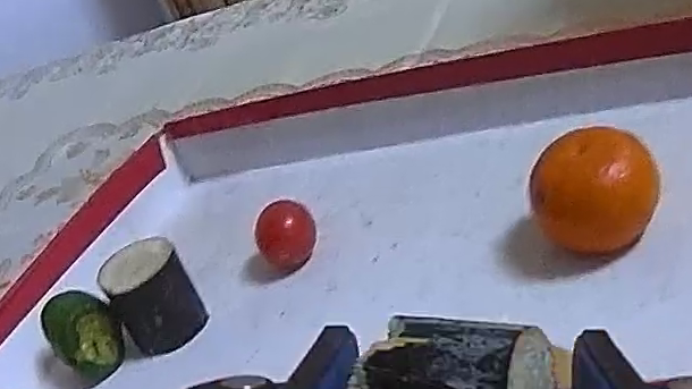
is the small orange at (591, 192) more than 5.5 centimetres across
no

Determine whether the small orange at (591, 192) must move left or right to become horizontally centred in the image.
left

